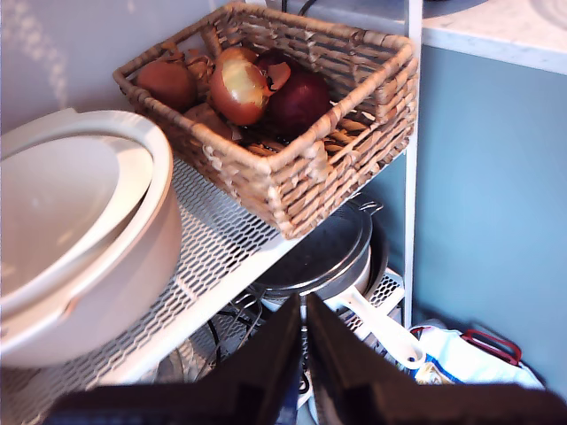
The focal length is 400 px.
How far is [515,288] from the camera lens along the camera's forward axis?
59.7cm

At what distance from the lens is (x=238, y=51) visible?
465 millimetres

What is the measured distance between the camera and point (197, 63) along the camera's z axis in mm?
471

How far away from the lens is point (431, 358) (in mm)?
814

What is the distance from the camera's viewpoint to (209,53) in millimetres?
545

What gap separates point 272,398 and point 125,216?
246 mm

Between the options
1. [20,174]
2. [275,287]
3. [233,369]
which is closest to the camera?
[233,369]

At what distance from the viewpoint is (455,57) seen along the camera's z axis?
427 mm

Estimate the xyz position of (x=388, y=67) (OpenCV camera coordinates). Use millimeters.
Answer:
(82, -133, 349)

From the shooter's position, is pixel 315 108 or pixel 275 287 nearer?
pixel 315 108

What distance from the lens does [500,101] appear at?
422mm

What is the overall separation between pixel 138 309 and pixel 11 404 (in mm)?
143

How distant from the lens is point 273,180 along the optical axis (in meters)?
0.316

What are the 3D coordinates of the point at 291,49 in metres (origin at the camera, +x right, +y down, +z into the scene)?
(-0.002, -0.209, 0.489)

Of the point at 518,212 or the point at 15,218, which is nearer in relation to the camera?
the point at 15,218

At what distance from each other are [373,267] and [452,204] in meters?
0.148

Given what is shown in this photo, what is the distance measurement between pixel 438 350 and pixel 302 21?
65.1 cm

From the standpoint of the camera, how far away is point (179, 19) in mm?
559

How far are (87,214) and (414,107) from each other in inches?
13.11

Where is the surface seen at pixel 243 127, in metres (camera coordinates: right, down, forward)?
(-0.058, -0.107, 0.459)

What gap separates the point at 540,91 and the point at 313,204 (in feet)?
0.798

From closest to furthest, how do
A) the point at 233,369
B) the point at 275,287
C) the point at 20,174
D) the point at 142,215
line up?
1. the point at 233,369
2. the point at 142,215
3. the point at 20,174
4. the point at 275,287

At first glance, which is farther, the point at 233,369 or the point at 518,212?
the point at 518,212
